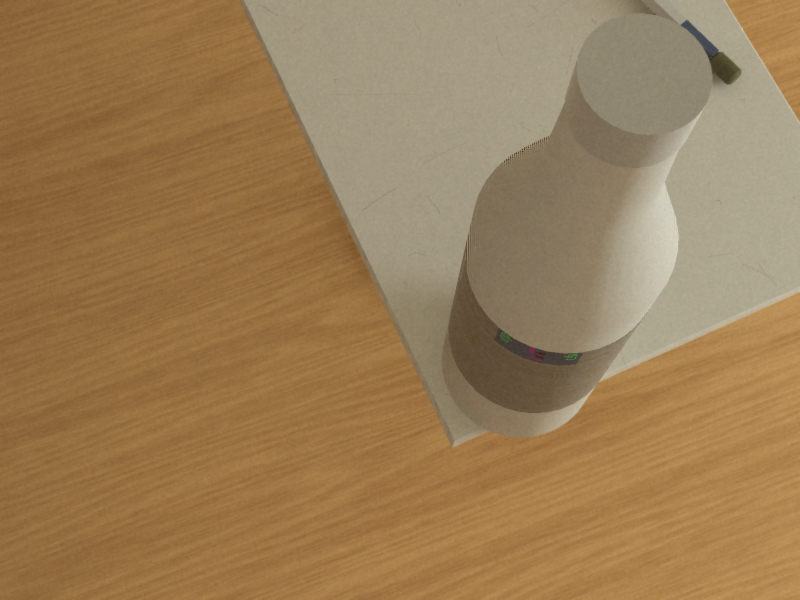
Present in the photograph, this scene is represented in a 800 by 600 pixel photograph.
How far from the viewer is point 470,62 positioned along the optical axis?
53.7 cm

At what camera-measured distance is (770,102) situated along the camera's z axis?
536mm

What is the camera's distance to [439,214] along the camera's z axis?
51.4 cm

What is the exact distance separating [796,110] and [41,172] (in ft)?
1.329

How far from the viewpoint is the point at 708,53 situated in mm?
534

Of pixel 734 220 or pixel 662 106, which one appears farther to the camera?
pixel 734 220

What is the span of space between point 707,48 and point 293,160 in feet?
0.756

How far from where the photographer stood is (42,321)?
2.075 ft

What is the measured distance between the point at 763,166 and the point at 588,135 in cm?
26.7

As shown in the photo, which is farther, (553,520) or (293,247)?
(293,247)

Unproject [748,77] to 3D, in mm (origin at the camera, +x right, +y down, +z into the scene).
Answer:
(149, -95, 539)

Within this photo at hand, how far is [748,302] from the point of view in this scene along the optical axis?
0.506 meters

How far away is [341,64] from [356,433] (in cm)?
18.6

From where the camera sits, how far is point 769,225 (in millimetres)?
517

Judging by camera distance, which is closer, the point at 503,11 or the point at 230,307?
the point at 503,11

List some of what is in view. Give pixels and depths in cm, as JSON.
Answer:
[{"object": "bottle", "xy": [575, 232], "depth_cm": 32.4}]

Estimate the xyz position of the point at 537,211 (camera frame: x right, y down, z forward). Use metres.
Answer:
(0.036, -0.023, 0.329)

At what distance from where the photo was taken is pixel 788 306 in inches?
25.50
